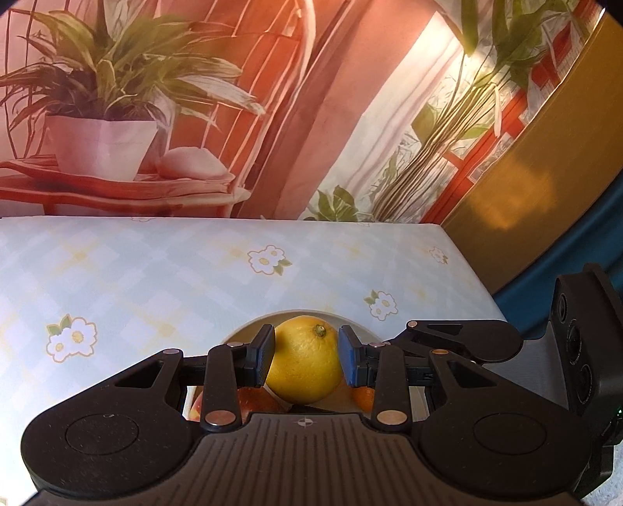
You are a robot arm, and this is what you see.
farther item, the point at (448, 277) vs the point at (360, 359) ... the point at (448, 277)
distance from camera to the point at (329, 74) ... 0.29 meters
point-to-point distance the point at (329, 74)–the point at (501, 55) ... 0.31 meters
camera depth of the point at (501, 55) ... 0.30 meters
